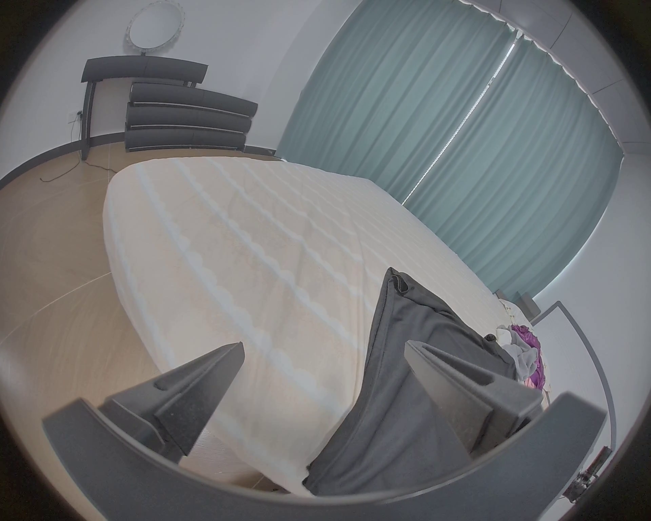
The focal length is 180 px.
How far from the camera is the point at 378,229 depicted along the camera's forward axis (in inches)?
20.87

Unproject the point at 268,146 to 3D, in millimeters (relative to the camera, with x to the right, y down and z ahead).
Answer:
(-709, -1437, 1930)

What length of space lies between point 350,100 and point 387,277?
1.982m

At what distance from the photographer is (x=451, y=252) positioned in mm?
1104

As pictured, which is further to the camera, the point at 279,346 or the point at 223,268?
the point at 223,268

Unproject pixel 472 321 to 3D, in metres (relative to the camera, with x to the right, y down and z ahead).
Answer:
(0.478, 0.197, 0.446)

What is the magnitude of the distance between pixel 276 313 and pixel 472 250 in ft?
6.085

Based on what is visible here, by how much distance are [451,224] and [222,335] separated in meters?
1.804

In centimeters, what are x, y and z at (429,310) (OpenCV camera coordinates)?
(21.9, 10.5, 32.9)

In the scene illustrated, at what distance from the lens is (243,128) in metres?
1.466

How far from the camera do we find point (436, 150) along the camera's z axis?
122.1 cm

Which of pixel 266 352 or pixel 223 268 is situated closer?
pixel 266 352

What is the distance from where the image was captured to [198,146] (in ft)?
4.062

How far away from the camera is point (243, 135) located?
1548 millimetres

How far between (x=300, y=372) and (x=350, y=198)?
0.600 m

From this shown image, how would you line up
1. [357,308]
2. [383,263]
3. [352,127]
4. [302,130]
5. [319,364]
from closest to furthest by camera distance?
[319,364]
[357,308]
[383,263]
[352,127]
[302,130]

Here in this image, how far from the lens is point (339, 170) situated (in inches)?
69.24

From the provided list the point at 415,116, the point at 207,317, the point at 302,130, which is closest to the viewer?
the point at 207,317

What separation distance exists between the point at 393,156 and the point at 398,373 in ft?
5.776

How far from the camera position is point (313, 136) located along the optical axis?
5.766 feet

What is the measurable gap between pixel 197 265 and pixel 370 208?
0.634m

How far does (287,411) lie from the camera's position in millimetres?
122

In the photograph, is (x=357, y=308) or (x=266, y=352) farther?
(x=357, y=308)
